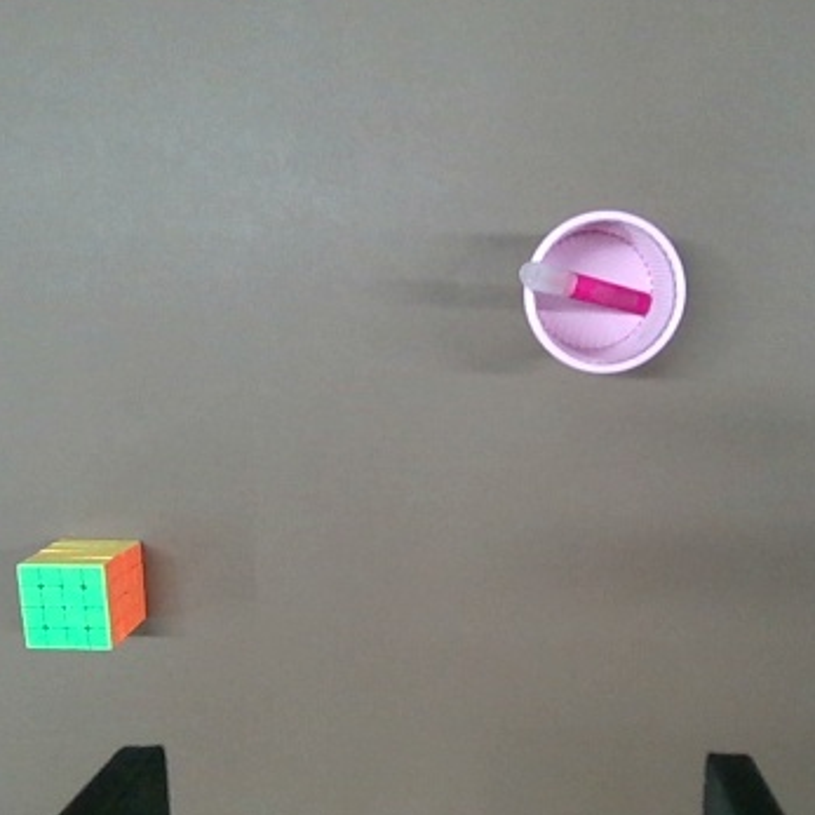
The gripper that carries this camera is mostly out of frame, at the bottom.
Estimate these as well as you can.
### Is the pink cup at 604,360 left or right of the robot hand? Use a full sentence.
To grasp the pink cup at 604,360, the jaws have to slide right.

### How far ahead of your fingertips is the pink cup at 604,360, counting only the way the gripper faces? Give it in cm. Use a full sentence.
Looking down the gripper's axis, the fingertips are behind the pink cup at 604,360 by 38.9 centimetres.

### how about the pink cup at 604,360, up or down from the gripper's centerline in the gripper cam? Use a full sentence.
The gripper, to aim squarely at the pink cup at 604,360, must move in the image up.

